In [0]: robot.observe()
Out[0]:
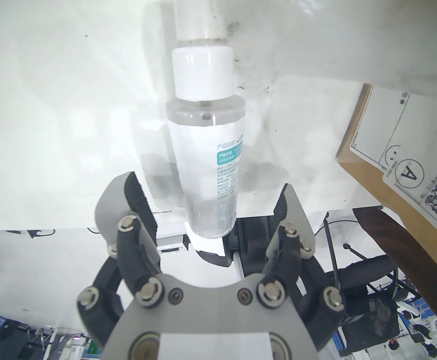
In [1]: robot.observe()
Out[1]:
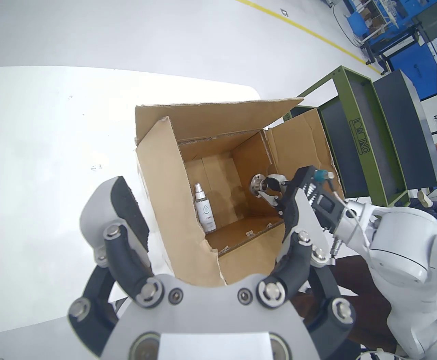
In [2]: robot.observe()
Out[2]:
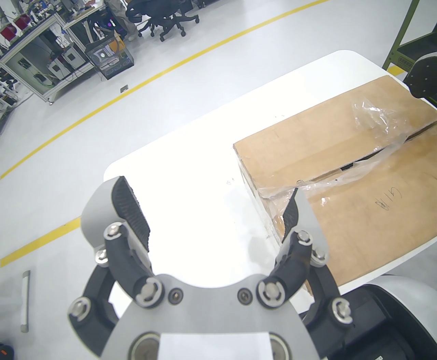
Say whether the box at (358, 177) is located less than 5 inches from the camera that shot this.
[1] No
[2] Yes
1

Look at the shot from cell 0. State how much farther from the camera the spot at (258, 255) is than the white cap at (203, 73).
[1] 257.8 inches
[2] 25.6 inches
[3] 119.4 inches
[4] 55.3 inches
2

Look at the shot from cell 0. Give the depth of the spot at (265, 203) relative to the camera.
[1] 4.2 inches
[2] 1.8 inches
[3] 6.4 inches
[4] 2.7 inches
3

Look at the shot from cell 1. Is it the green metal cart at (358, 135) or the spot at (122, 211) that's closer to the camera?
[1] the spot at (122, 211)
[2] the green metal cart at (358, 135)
1

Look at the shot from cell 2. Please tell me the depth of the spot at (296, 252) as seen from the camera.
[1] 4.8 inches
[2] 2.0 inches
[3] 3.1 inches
3

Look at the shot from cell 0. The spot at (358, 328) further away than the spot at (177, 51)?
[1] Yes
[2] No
1

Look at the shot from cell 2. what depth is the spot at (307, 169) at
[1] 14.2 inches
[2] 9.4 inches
2

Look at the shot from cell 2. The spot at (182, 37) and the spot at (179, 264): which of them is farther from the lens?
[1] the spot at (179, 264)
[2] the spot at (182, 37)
2

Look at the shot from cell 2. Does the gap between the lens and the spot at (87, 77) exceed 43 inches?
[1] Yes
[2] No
1

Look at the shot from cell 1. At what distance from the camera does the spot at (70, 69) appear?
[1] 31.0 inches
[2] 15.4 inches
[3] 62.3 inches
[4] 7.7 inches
2

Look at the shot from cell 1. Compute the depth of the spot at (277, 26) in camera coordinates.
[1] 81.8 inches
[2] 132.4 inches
1

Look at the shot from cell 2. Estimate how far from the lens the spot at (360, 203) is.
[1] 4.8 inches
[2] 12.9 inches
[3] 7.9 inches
3

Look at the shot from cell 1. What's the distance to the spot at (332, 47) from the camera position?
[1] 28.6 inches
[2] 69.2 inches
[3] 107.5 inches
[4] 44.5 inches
3

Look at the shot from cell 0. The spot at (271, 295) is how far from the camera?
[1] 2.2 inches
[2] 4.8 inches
1

